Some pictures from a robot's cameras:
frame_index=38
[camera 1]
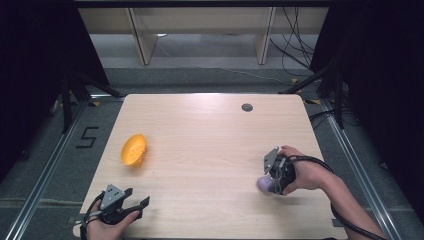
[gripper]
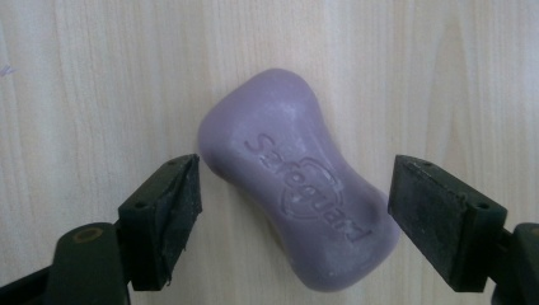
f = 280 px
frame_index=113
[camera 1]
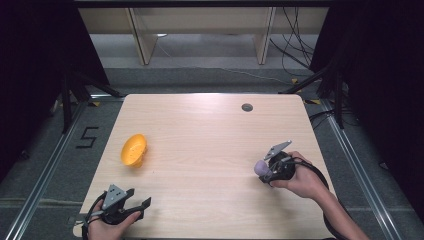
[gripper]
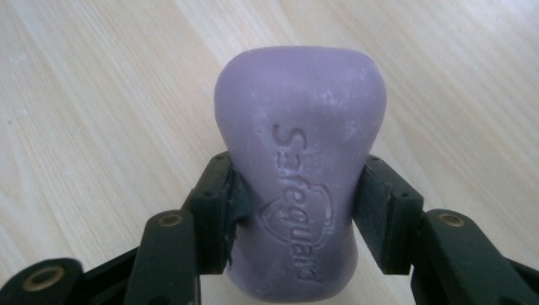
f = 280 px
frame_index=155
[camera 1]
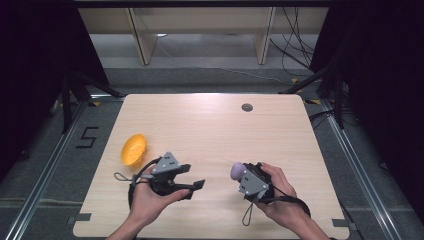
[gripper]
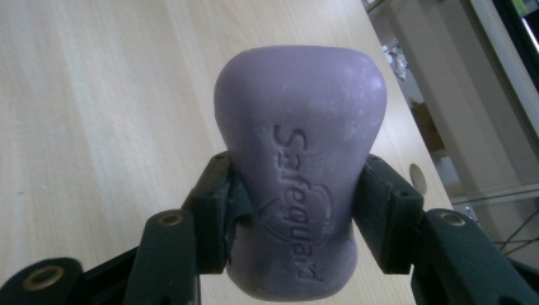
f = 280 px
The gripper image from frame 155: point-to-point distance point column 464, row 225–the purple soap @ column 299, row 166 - 4 centimeters
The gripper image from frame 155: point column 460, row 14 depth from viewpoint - 83 centimeters
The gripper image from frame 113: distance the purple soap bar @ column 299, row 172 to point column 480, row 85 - 16 centimeters
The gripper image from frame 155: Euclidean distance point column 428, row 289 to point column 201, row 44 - 24 centimeters
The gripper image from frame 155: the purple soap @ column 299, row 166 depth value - 7 centimeters
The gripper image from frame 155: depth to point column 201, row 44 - 24 centimeters
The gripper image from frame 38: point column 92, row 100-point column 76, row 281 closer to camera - point column 76, row 281
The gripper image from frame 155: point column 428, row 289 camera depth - 6 centimeters
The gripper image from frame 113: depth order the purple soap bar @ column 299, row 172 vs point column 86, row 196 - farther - point column 86, row 196
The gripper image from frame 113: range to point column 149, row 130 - 16 centimeters
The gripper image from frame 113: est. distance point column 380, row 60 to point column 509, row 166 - 10 centimeters
